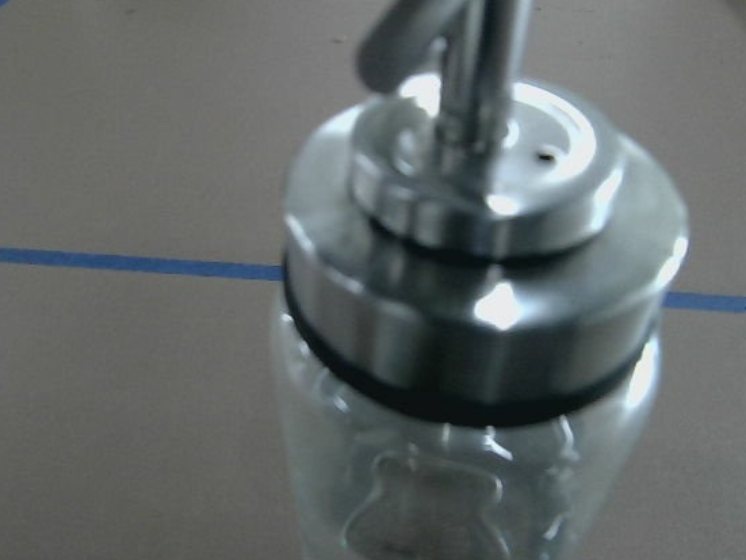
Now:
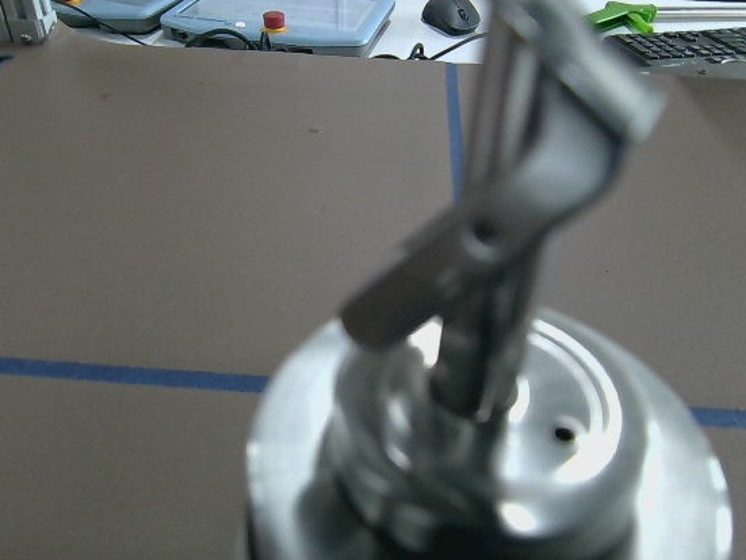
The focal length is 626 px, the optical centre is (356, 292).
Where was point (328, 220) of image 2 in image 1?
hidden
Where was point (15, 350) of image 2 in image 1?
[59, 245]
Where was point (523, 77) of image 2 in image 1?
out of view
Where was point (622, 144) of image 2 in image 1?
moved
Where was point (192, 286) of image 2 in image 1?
[222, 188]
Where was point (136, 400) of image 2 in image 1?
[173, 288]
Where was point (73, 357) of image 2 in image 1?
[113, 250]
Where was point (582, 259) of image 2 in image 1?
hidden
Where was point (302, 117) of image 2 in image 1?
[325, 28]
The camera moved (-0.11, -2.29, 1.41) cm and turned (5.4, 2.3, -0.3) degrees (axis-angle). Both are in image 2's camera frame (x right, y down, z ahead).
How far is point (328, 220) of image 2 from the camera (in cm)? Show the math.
Match in image 1: hidden, so can't triangulate
Depth by eye: about 38.9 cm
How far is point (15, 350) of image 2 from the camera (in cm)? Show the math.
Match in image 1: (59, 245)
Lens distortion: small
With the camera's turn undone = (59, 245) rotated by (-5.4, -2.3, 0.3) degrees = (29, 302)
Shift in y = 302 - 350 = -48 px
Pixels from centre = 302 - 292 = 10 px
Depth = (focal length * move down - pixels from centre * move ahead) / shift = (626 * (-2.29) - 10 * 1.41) / (-48) = (-1433.54 - 14.1) / (-48) = -1447.64 / (-48) = 30.2 cm
